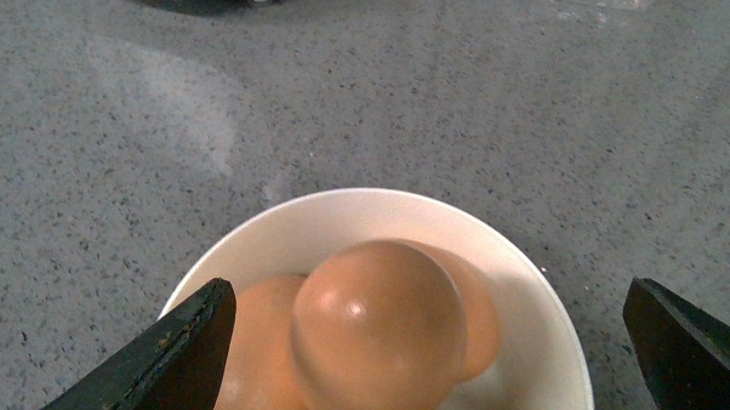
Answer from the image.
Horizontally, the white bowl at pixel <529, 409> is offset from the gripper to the right.
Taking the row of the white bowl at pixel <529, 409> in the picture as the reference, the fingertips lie above it.
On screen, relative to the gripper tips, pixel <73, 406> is lower.
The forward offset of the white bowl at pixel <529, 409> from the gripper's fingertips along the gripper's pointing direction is 0.01 m.
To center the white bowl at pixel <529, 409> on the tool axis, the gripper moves 0.03 m to the right and 0.05 m down.
